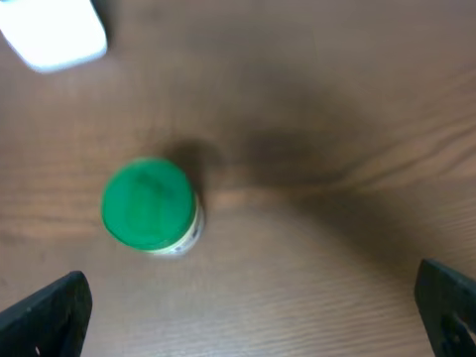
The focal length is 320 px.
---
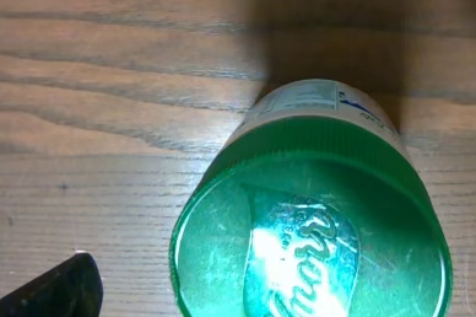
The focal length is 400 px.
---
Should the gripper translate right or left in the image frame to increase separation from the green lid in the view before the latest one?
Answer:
Right
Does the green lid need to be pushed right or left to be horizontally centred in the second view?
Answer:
Left
